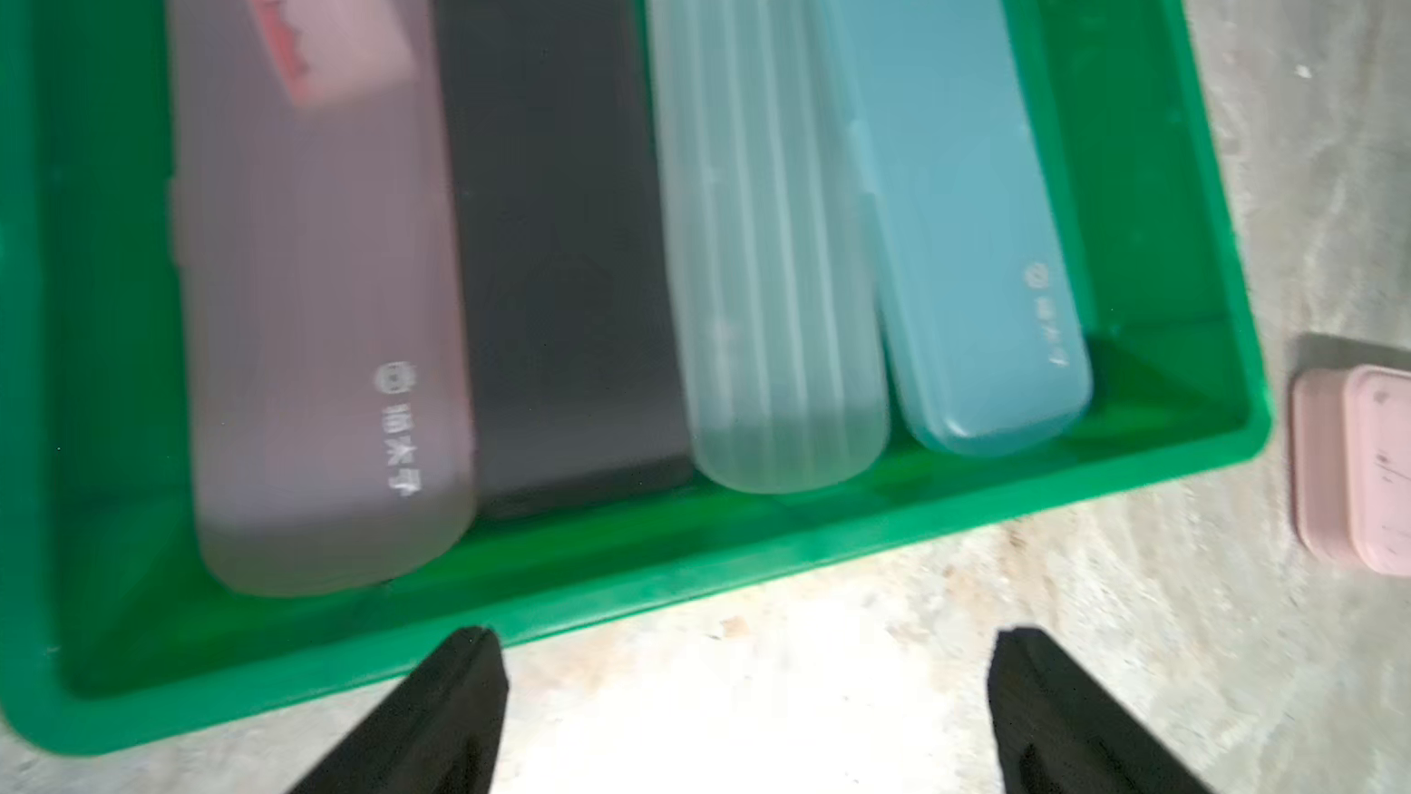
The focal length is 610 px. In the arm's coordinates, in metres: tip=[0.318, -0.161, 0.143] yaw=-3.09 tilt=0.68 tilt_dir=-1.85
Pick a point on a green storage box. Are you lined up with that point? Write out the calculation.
Green storage box: at (132, 656)
Spot straight below the gripper: (680, 549)
Error right in the image ≈ -0.128 m
Error up in the image ≈ -0.017 m
Image right, in the arm's axes = (cos(yaw), sin(yaw)) = (cos(-3.09), sin(-3.09)) = (-0.999, -0.052)
Image up, in the arm's axes = (-sin(yaw), cos(yaw)) = (0.052, -0.999)
Move = error right × image right + error up × image up = -0.128 × (-0.999, -0.052) + (-0.017) × (0.052, -0.999) = (0.127, 0.024) m
New position = tip + move = (0.318, -0.161) + (0.127, 0.024) = (0.445, -0.137) m
Length of the move = √(0.127² + 0.024²) = 0.129 m
Lined up (within 0.02 m)? 0.129 ≥ 0.02, so no
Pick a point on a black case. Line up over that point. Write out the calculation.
Black case: at (573, 365)
Spot straight below the gripper: (680, 549)
Error right in the image ≈ -0.031 m
Error up in the image ≈ 0.050 m
Image right, in the arm's axes = (cos(yaw), sin(yaw)) = (cos(-3.09), sin(-3.09)) = (-0.999, -0.052)
Image up, in the arm's axes = (-sin(yaw), cos(yaw)) = (0.052, -0.999)
Move = error right × image right + error up × image up = -0.031 × (-0.999, -0.052) + 0.050 × (0.052, -0.999) = (0.034, -0.048) m
New position = tip + move = (0.318, -0.161) + (0.034, -0.048) = (0.352, -0.209) m
Length of the move = √(0.034² + (-0.048)²) = 0.059 m
Lined up before the move (within 0.02 m)? 0.059 ≥ 0.02, so no
